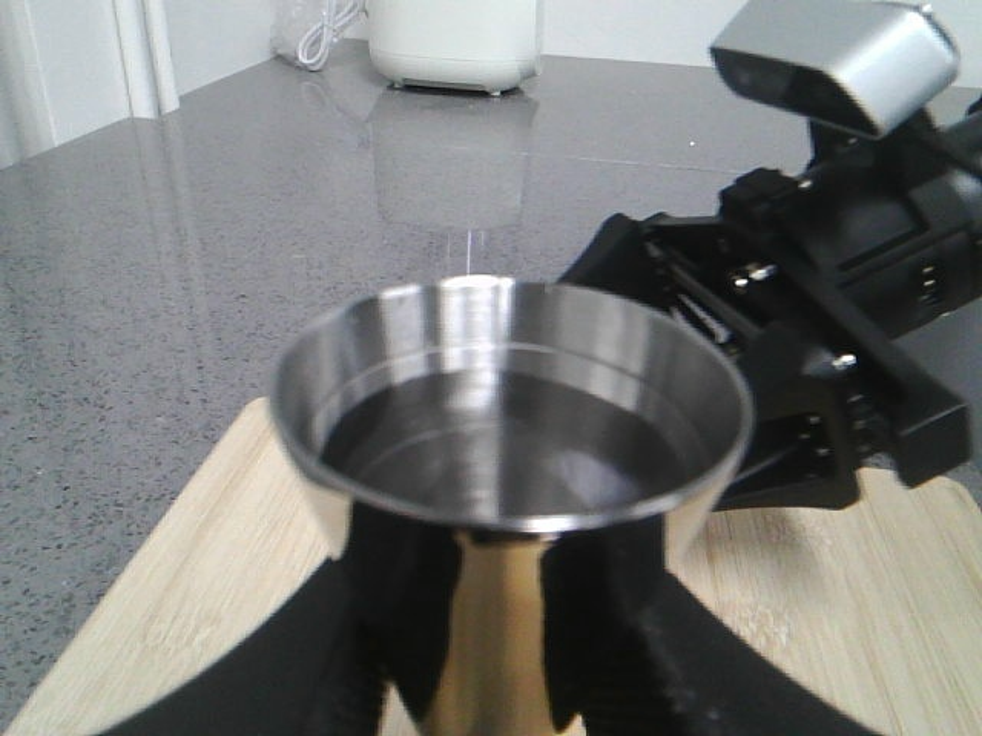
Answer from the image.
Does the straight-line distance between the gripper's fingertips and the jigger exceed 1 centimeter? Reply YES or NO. YES
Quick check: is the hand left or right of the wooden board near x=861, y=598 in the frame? left
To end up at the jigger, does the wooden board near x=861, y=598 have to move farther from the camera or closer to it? closer
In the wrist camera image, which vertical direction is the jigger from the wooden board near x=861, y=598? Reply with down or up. up
